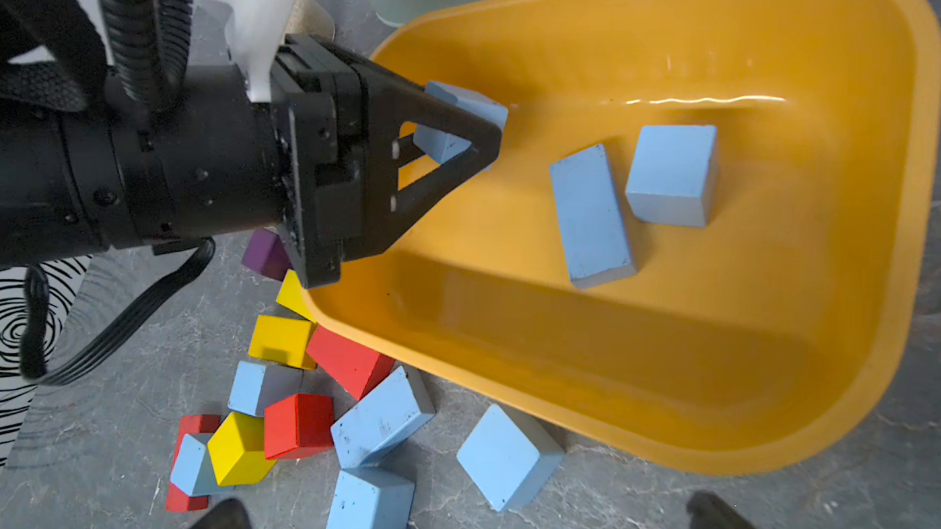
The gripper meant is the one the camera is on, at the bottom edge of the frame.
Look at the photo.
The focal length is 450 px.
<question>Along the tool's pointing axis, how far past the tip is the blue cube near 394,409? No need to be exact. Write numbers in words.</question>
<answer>Twelve centimetres</answer>
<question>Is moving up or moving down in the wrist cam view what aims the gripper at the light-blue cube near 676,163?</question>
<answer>Up</answer>
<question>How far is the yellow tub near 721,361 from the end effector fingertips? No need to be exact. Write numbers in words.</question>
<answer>Thirteen centimetres</answer>
